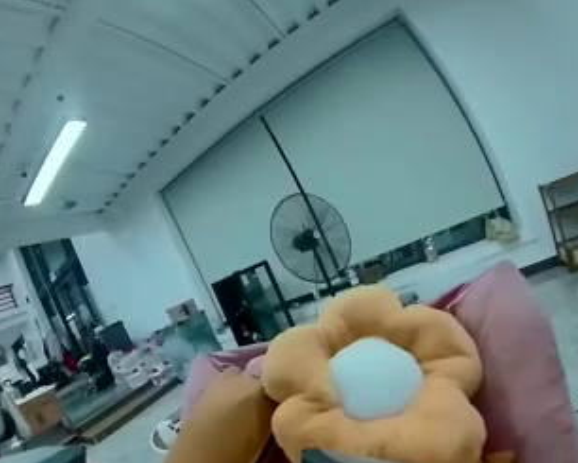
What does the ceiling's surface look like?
The ceiling is pale with long straight ridges or seams running across it.
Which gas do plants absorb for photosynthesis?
Carbon dioxide
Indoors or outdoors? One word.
Indoors
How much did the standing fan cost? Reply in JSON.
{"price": null, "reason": "The photo can't show what the fan cost."}
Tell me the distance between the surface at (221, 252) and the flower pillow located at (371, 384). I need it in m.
3.58 m
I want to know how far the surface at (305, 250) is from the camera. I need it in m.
2.63 m
